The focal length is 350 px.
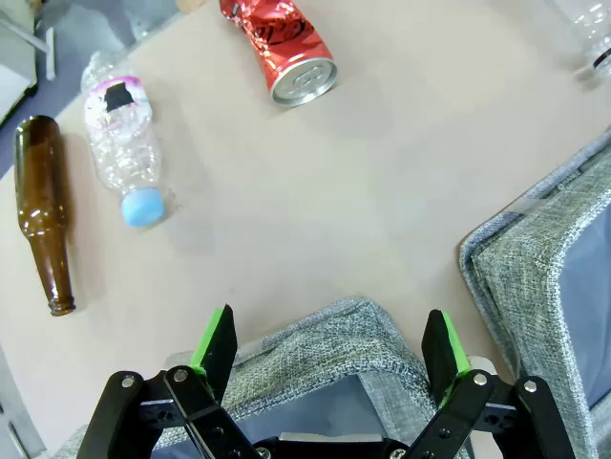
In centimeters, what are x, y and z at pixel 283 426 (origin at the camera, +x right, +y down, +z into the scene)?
(-1.7, 14.5, 23.3)

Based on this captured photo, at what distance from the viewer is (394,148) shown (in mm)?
239

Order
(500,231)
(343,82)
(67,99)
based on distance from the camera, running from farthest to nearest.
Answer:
(67,99)
(343,82)
(500,231)

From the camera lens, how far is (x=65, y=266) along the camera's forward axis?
0.830 feet

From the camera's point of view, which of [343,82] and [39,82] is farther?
[39,82]

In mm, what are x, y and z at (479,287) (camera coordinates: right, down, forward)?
(120, 36, 216)

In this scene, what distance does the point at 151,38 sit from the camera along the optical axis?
0.28 m

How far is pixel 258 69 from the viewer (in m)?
0.26

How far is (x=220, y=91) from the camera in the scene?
0.27 metres

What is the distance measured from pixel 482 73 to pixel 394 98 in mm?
81

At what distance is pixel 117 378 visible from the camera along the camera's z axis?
8.8cm

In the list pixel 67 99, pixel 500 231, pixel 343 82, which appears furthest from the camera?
pixel 67 99

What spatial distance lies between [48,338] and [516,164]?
1.502 ft

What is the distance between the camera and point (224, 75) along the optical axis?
0.872 feet

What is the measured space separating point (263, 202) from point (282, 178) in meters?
0.02

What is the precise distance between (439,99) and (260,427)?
0.28 metres

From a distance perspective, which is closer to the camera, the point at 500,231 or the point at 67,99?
the point at 500,231

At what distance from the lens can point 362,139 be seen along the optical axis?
24.3cm

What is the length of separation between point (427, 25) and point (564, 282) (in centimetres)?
23.2

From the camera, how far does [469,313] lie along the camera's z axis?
0.731 ft

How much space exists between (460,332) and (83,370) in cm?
33.2

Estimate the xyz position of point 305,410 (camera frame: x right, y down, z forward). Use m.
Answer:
(0.000, 0.128, 0.230)

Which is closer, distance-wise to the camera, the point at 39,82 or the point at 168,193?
the point at 168,193
